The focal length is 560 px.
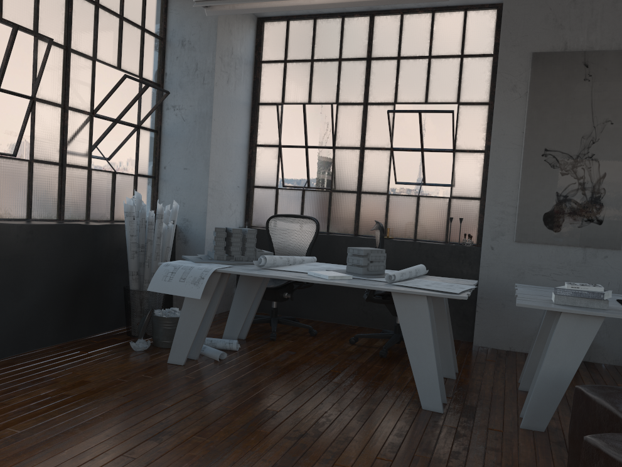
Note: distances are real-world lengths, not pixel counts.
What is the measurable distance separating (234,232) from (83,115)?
1673 millimetres

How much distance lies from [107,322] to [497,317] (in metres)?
3.41

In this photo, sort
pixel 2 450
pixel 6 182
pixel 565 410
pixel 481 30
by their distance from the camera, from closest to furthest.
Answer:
1. pixel 2 450
2. pixel 565 410
3. pixel 6 182
4. pixel 481 30

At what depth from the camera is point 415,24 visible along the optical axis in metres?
5.54

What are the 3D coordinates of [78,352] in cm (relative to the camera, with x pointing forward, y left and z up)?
(396, 167, -85)

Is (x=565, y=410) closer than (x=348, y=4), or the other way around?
(x=565, y=410)

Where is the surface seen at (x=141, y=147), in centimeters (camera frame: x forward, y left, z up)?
(534, 162, 82)

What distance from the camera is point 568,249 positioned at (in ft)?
15.7

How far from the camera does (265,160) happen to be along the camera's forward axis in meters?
6.11

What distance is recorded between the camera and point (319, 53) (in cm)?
588

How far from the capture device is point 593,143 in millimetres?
4712

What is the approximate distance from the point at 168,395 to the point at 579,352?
2290mm

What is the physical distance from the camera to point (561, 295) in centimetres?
311

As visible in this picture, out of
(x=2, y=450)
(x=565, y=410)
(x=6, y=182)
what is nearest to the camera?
(x=2, y=450)

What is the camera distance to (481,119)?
5343 millimetres

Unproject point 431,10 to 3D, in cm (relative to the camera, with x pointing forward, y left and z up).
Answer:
(547, -117, 216)

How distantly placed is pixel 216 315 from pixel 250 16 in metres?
3.16

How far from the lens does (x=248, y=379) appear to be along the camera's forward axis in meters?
3.60

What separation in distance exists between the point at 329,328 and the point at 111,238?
2185 mm

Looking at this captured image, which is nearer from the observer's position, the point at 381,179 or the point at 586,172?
the point at 586,172

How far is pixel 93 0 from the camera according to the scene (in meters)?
4.60

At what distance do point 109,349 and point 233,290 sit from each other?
81.6 inches

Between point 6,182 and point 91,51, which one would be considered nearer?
point 6,182
